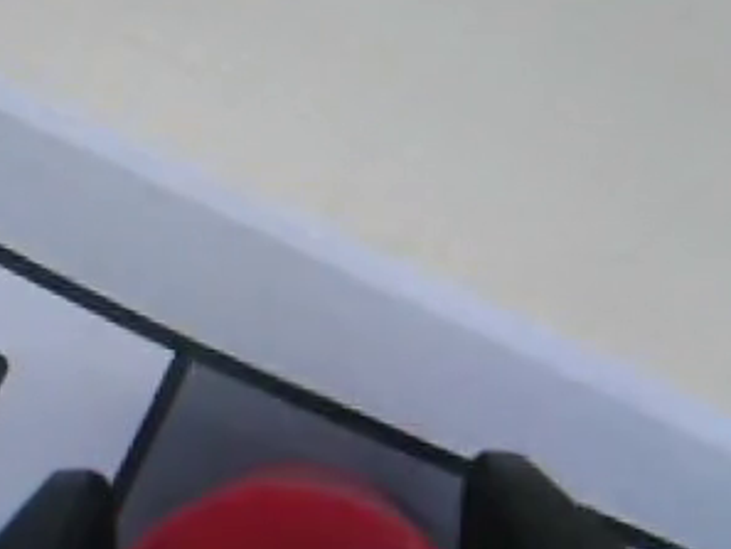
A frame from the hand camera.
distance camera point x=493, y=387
15 centimetres
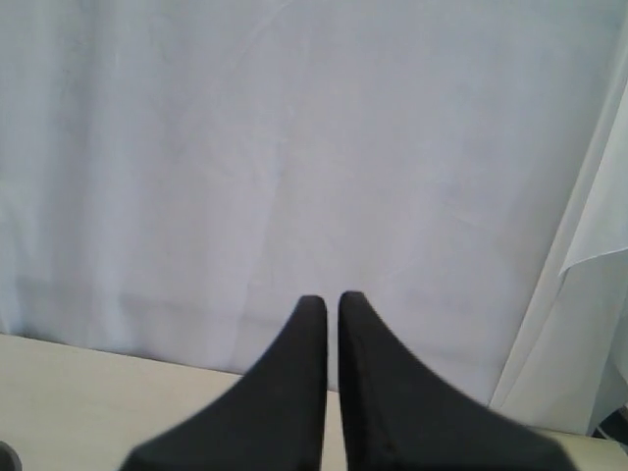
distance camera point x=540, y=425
88 centimetres
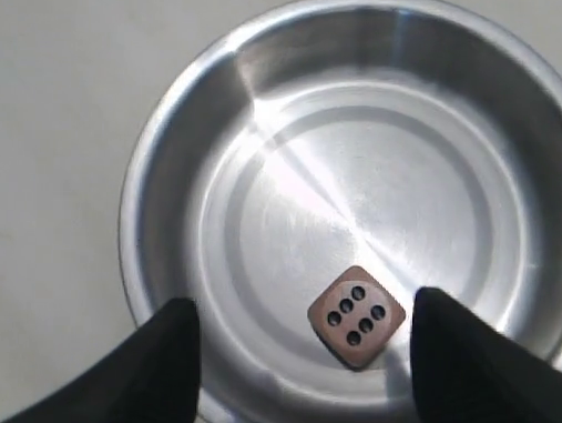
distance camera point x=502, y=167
24 centimetres
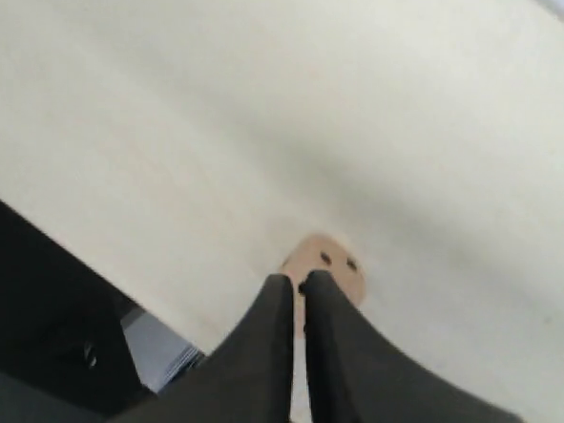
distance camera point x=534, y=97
16 centimetres
